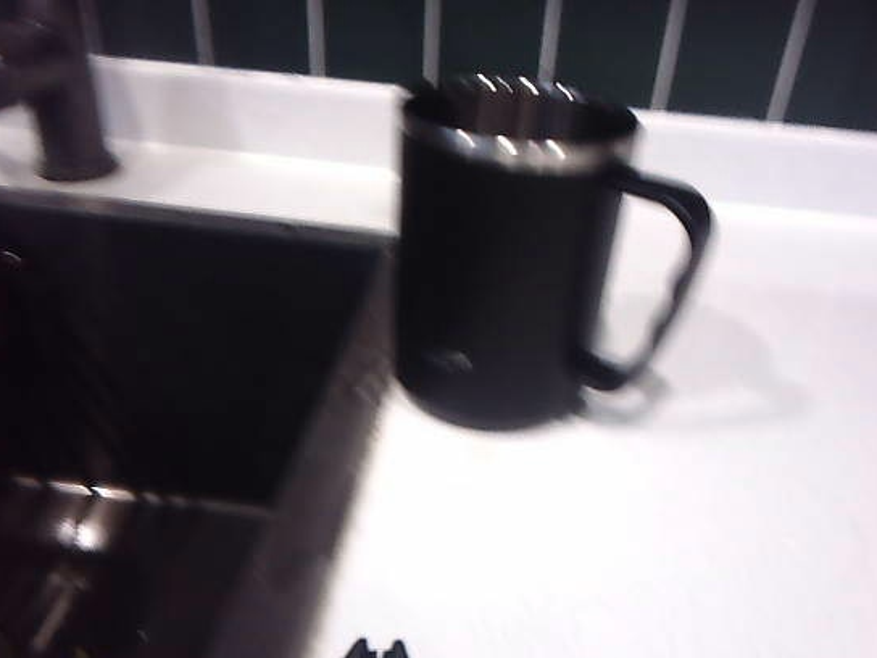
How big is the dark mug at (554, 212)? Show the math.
True span ≈ 12.8 cm
Edges: (547, 417), (560, 84)
Span in pixels = √((560 - 547)² + (417 - 84)²) = 333 px
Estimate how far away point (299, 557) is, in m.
0.22
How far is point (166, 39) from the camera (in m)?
0.50
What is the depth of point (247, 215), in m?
0.43
